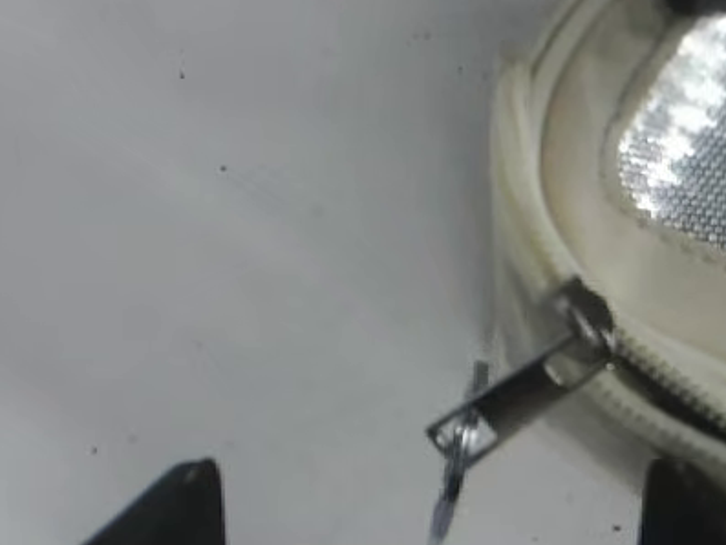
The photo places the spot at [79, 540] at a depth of 10.5 inches.
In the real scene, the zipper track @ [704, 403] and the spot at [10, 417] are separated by 8.8 inches, point to point.
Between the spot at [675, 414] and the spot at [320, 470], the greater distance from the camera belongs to the spot at [320, 470].
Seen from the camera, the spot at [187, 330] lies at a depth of 10.9 inches.
